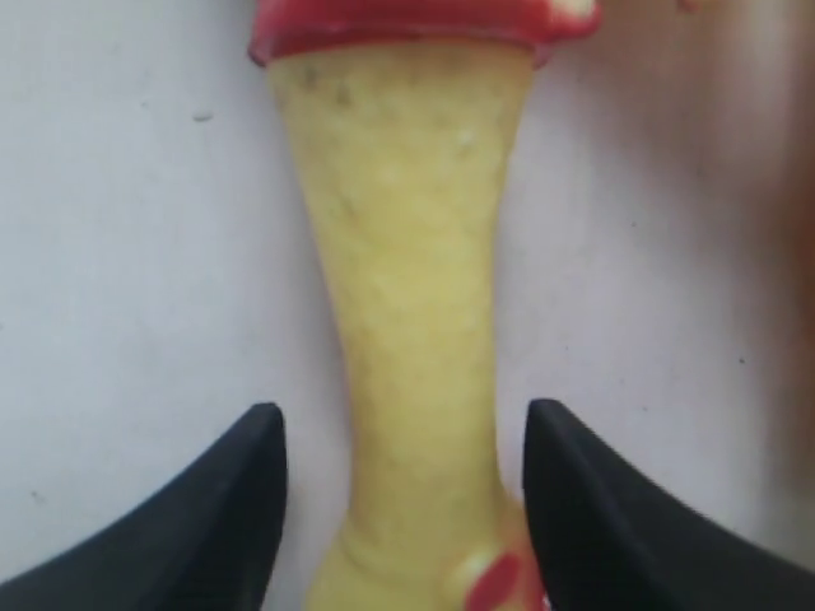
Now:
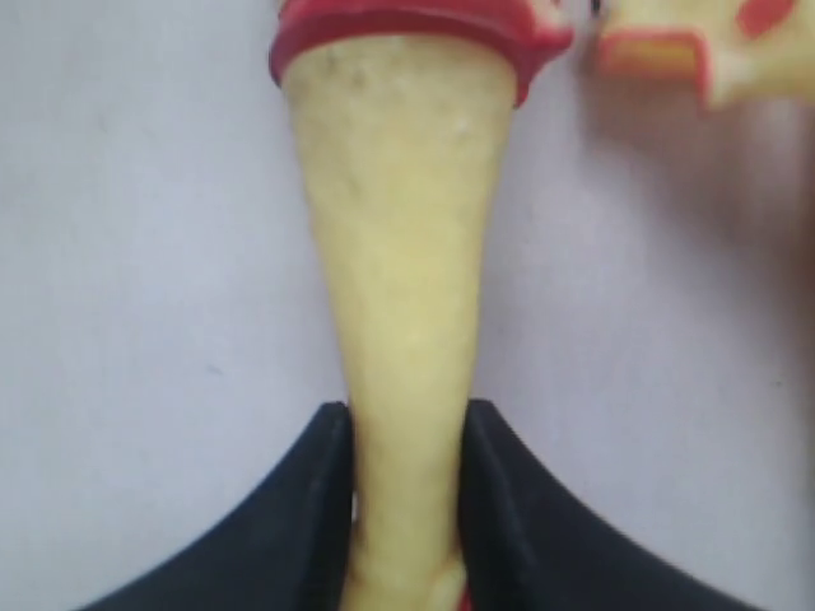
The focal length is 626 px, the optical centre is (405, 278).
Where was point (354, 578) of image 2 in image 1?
moved
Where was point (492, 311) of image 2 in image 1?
hidden
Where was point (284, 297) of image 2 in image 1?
[100, 226]
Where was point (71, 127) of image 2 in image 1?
out of view
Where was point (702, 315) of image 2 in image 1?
[661, 274]
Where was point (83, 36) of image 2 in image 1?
out of view
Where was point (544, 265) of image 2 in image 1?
hidden
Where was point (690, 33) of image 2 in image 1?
out of view
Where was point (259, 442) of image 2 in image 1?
[63, 425]
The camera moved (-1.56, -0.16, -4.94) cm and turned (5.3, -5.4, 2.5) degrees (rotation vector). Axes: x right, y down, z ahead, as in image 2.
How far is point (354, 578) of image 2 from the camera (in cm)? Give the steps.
Match in image 1: it moved, so can't triangulate
Depth ≈ 10.5 cm
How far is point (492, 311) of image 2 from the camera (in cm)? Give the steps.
Match in image 1: hidden, so can't triangulate
Depth ≈ 19.2 cm
